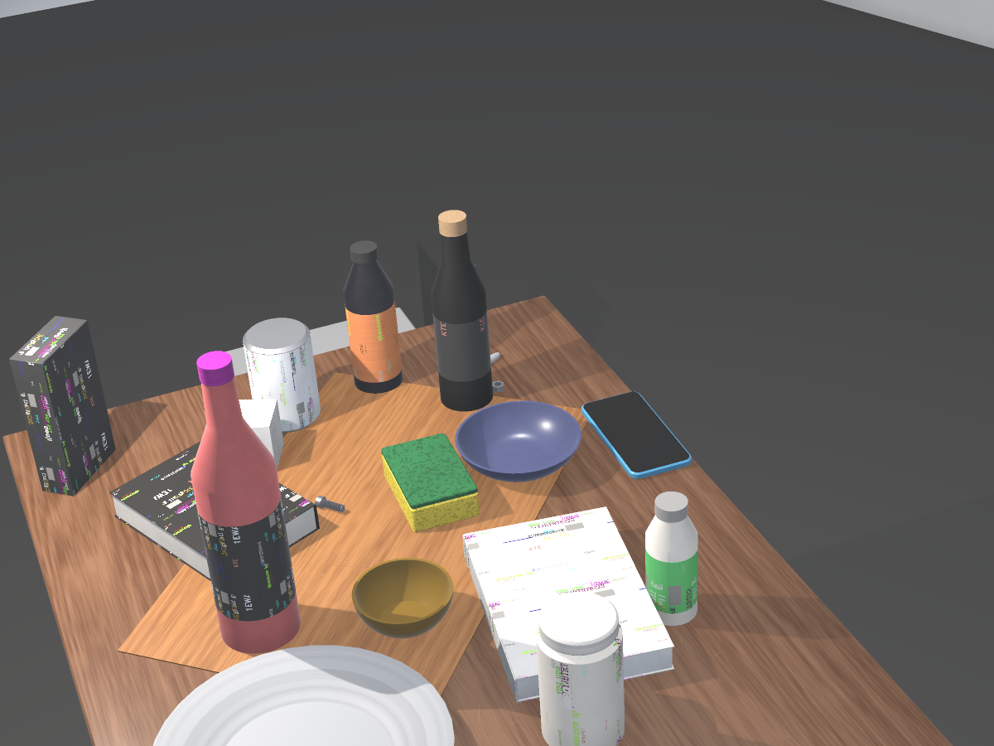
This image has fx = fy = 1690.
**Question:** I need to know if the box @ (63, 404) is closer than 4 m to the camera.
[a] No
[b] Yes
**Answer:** [b]

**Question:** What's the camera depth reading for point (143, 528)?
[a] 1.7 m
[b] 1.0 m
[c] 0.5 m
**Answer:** [a]

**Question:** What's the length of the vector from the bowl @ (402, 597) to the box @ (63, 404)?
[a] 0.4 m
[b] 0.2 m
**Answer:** [a]

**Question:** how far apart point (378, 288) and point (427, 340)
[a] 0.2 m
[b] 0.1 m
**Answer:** [a]

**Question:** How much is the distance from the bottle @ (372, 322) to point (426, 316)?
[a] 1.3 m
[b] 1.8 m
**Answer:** [a]

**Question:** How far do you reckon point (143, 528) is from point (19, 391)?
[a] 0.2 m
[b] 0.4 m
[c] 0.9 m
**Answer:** [a]

